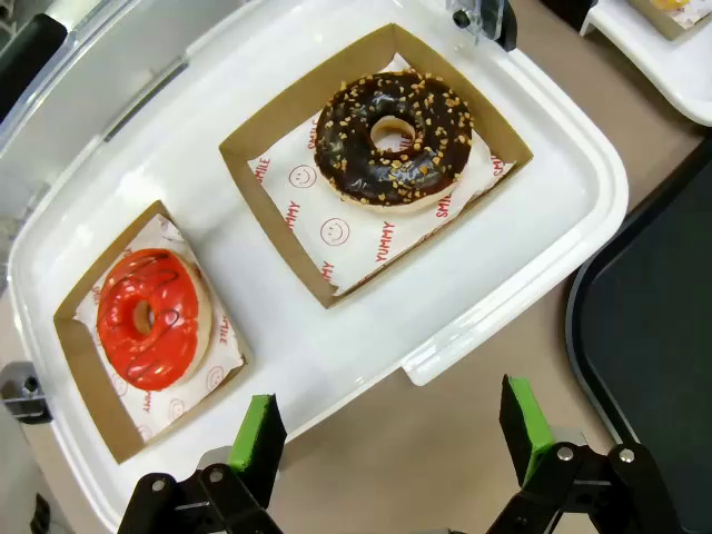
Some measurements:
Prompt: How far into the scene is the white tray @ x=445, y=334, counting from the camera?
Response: I'd estimate 214 mm.

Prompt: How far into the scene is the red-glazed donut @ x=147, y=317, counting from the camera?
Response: I'd estimate 244 mm.

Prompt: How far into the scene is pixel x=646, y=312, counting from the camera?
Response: I'd estimate 206 mm.

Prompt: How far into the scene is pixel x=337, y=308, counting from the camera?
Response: I'd estimate 242 mm.

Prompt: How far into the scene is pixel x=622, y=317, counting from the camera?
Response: I'd estimate 210 mm.

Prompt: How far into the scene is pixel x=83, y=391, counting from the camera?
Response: I'd estimate 249 mm.

